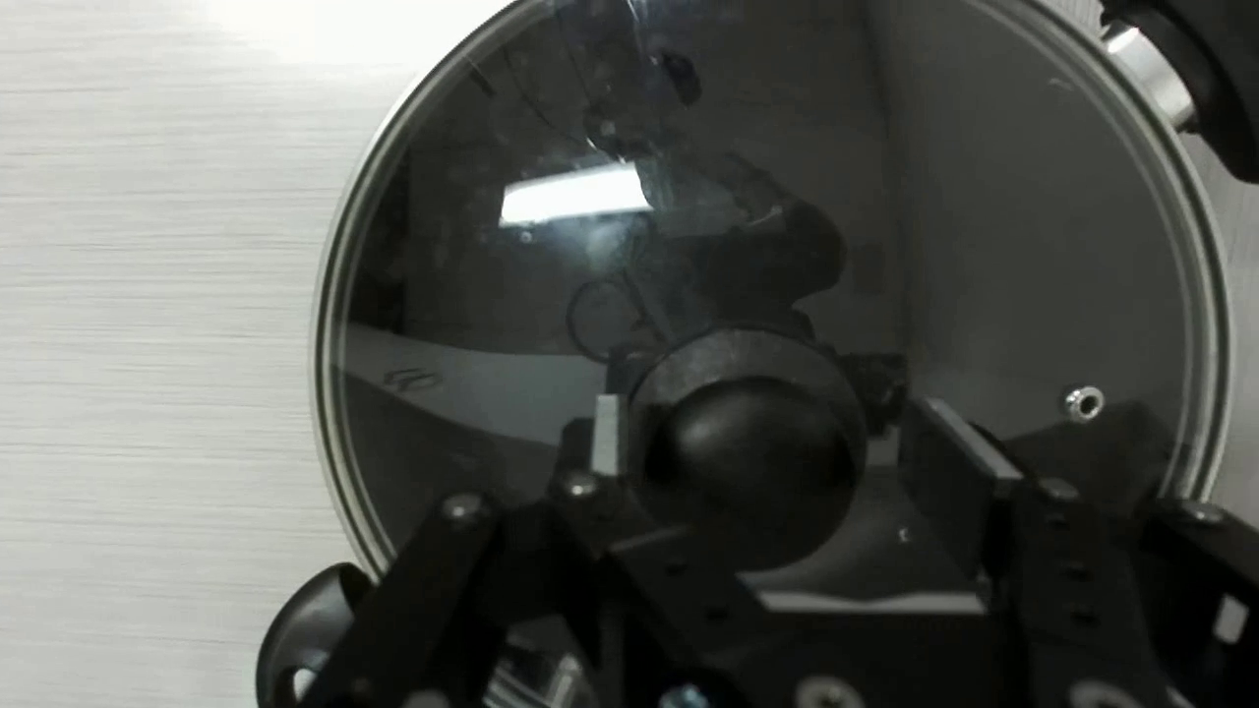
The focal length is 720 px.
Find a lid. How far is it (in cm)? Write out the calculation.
Position in the image: (701, 224)
Opposite edges: (321, 298), (1208, 221)
Size in pixels = √((1208 − 321)² + (298 − 221)²) = 890 px
Actual size ≈ 22.8 cm
Depth = focal length × actual size / size in pixels = 720 × 22.8 / 890 = 18.4 cm
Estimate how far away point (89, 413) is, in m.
0.348
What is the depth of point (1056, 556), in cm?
9.9
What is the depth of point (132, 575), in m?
0.369
